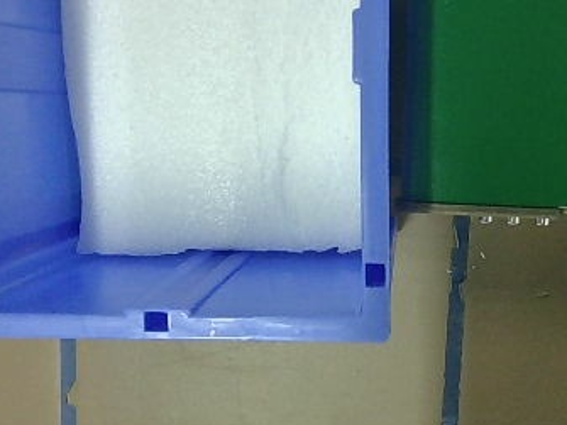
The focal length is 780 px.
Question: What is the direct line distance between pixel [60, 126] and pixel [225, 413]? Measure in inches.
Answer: Close to 7.9 inches.

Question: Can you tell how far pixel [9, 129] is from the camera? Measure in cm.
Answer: I'd estimate 40.4 centimeters.

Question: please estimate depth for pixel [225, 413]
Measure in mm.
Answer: 497 millimeters from the camera.

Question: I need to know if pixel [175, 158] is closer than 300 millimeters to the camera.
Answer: no

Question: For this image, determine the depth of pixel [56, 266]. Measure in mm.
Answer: Somewhere near 441 millimeters.

